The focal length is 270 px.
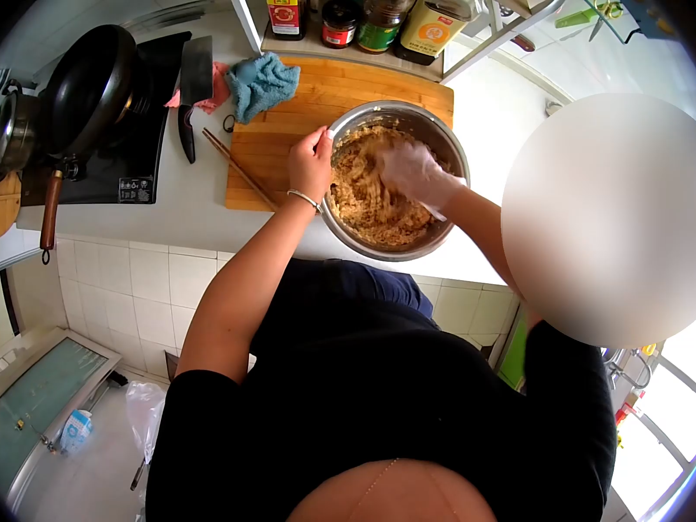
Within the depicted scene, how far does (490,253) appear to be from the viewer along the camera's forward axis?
0.314 meters

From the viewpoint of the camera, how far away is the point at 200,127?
0.431 m

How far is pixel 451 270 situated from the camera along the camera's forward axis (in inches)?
25.46

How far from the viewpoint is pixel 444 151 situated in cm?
41.4

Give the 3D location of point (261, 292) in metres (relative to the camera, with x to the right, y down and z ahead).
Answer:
(-0.103, 0.038, 0.306)

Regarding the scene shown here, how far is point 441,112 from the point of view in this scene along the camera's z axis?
0.465 metres

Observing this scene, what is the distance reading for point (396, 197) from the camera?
18.95 inches

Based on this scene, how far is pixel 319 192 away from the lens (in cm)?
34.2

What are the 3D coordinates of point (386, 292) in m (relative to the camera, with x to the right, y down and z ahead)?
(0.057, 0.046, 0.388)

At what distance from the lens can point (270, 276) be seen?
1.046 feet

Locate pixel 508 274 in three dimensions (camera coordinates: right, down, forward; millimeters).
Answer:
(209, 17, 303)

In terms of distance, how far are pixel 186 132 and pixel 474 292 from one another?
5.010 feet

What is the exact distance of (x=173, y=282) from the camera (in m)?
1.200

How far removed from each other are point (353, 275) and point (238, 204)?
25.8 cm
